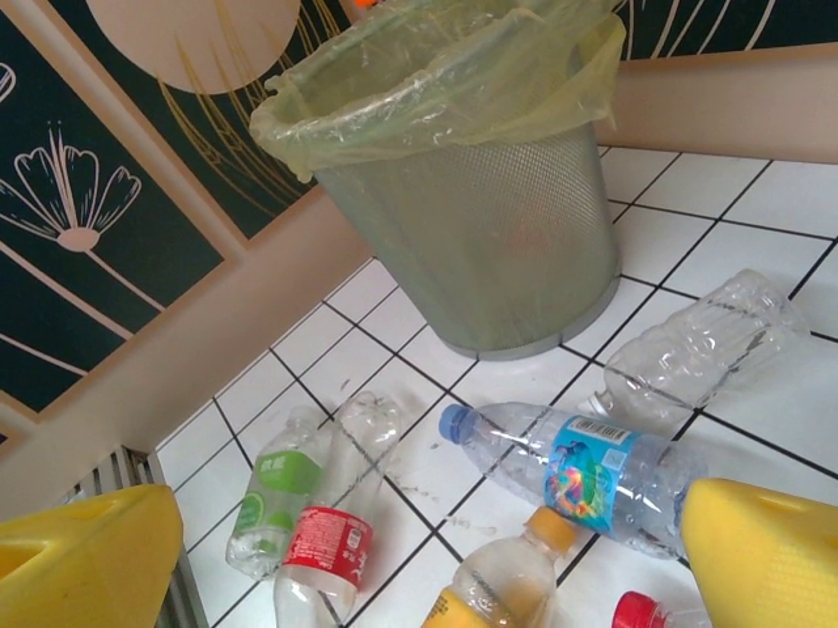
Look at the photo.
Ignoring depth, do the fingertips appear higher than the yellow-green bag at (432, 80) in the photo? no
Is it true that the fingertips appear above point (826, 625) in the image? yes
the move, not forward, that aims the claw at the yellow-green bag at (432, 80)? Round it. 1 cm right; 6 cm up
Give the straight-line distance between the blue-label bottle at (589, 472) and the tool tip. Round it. 26 cm
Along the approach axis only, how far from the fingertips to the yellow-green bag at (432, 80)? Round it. 27 cm
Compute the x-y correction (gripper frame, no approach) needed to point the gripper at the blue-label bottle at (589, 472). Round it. 10 cm right; 15 cm down
